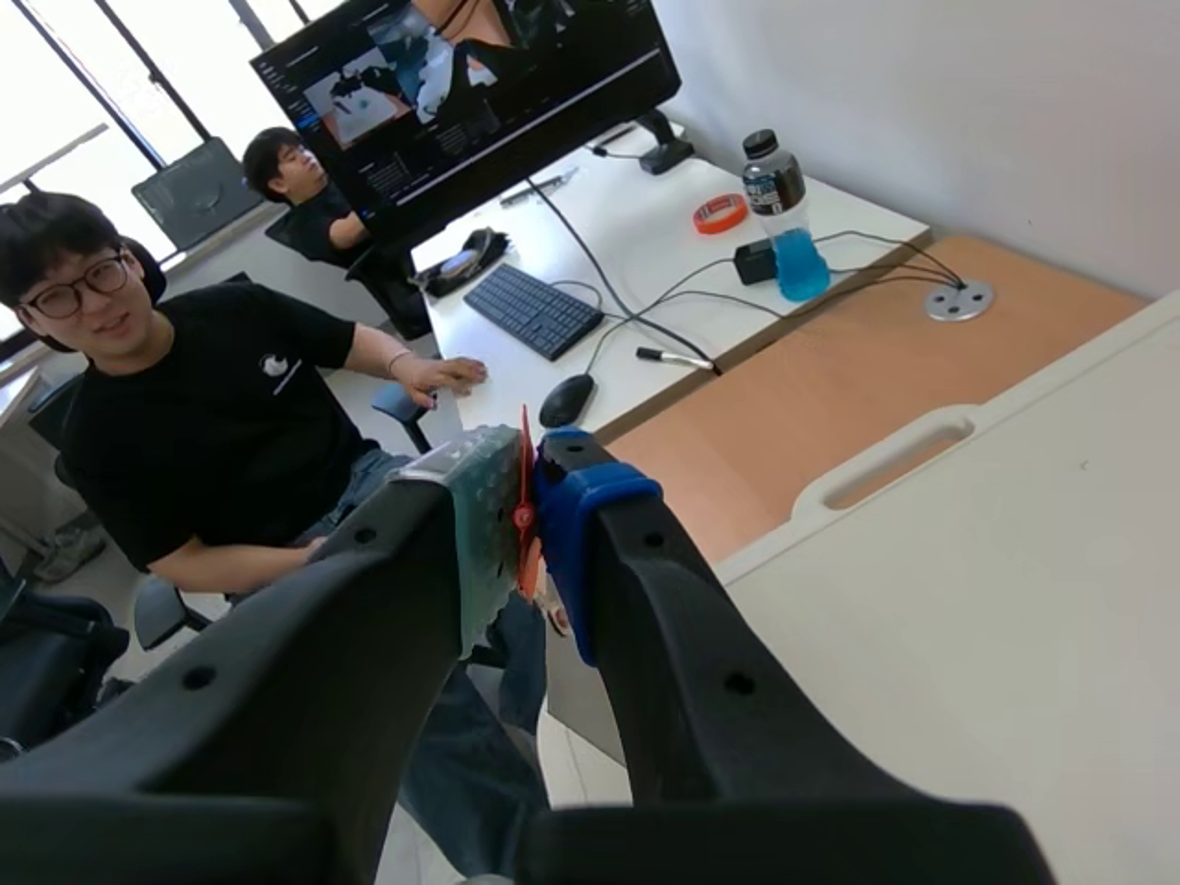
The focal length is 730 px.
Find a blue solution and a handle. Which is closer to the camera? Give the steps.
Blue solution: at (804, 277), depth ≈ 94.8 cm
Handle: at (948, 423), depth ≈ 45.4 cm
Compare the depths: 45.4 < 94.8
Closer to the camera: handle
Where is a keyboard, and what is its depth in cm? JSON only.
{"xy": [535, 312], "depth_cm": 124.8}
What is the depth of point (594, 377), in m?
1.050
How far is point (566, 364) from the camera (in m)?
1.103
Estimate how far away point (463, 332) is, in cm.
134.3
